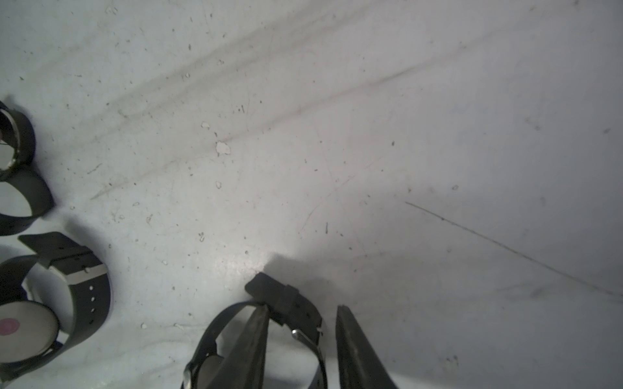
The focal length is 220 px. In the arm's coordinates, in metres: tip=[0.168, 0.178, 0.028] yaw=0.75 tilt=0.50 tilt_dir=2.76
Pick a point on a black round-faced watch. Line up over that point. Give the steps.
Black round-faced watch: pixel (66, 258)
Where the gripper would land: (304, 317)
Offset right in the image ~ -0.141 m
Offset up in the image ~ 0.013 m
Image right, in the arm's axes = (cos(yaw), sin(yaw)) = (cos(0.75), sin(0.75)) = (0.732, 0.682)
Image up, in the arm's axes = (-sin(yaw), cos(yaw)) = (-0.682, 0.732)
Move = offset right * image right + offset up * image up = -0.141 * (0.732, 0.682) + 0.013 * (-0.682, 0.732) = (-0.112, -0.087) m
New position = tip + move = (0.168, 0.178) + (-0.112, -0.087) = (0.056, 0.091) m
Length of the move = sqrt((-0.112)**2 + (-0.087)**2) = 0.142 m
Lined up to begin with (within 0.02 m)? 0.142 >= 0.02, so no
